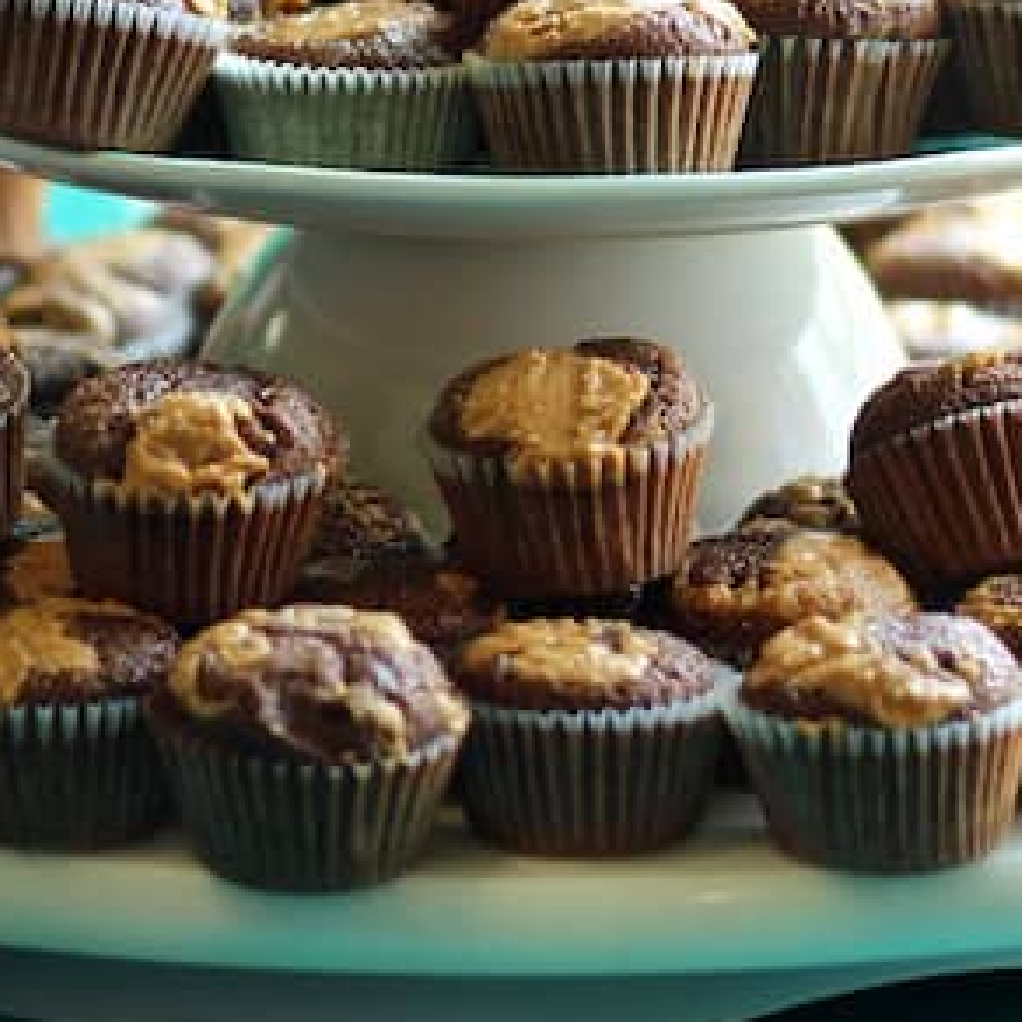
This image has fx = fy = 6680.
Query: i need the depth for the paper cupcake liner near 887,785
Answer in centimeters. Roughly is fine.
Result: 103
Query: What's the range from the camera to the point at 1016,281 in centimeters? Roughly is fine.
Result: 131
Query: I want to know how far the paper cupcake liner near 887,785 is from the mini muffin near 309,747. Answer in centimeters. Roughly is fine.
Result: 9
Query: Say the depth of the mini muffin near 309,747. Answer in centimeters. Roughly is fine.
Result: 103
Query: Please tell me the depth of the point at 190,789 as seen from the camera. Answer in centimeters. Roughly is fine.
Result: 104
Query: Depth estimate for the point at 845,110, please. Answer in centimeters. Roughly is fine.
Result: 111
Query: What distance is the point at 512,306 from the camera at in centimeters? Roughly is fine.
Result: 115
